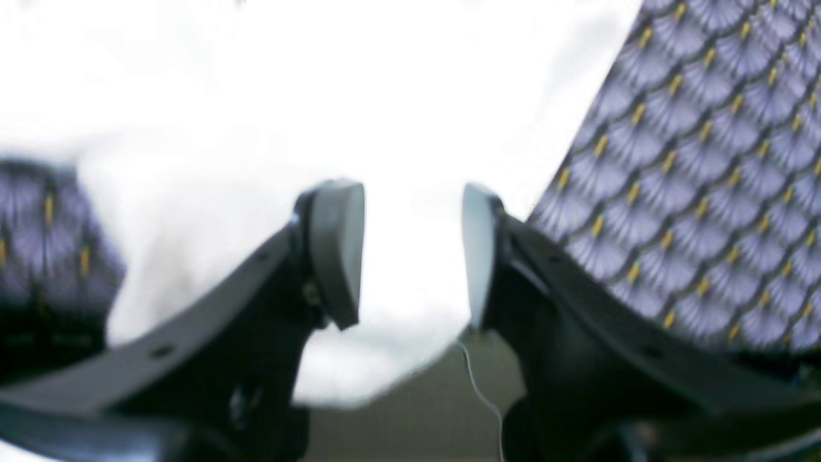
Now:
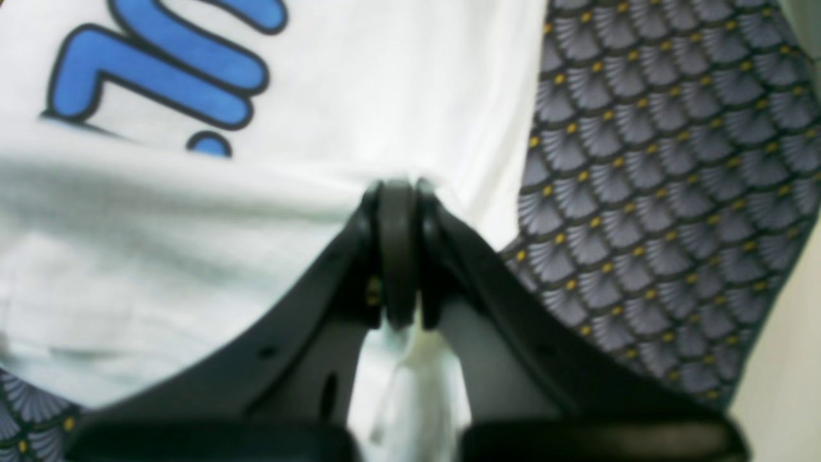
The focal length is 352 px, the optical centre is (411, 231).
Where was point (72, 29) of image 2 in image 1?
out of view
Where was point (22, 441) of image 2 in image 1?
out of view
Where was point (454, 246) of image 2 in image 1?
on the gripper
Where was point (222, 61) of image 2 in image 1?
out of view
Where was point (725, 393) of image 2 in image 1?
out of view
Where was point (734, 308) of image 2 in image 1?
out of view
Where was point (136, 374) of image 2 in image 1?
out of view
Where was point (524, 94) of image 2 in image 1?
out of view
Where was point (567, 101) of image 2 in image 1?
out of view
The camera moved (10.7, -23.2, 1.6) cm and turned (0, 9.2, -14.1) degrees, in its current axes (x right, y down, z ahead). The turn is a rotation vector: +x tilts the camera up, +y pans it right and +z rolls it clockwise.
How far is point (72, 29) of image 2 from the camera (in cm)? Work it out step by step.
In image 1: out of view, so can't triangulate
Estimated depth ≈ 13.4 cm
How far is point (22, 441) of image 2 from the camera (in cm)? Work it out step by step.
In image 1: out of view, so can't triangulate
Estimated depth ≈ 13.5 cm
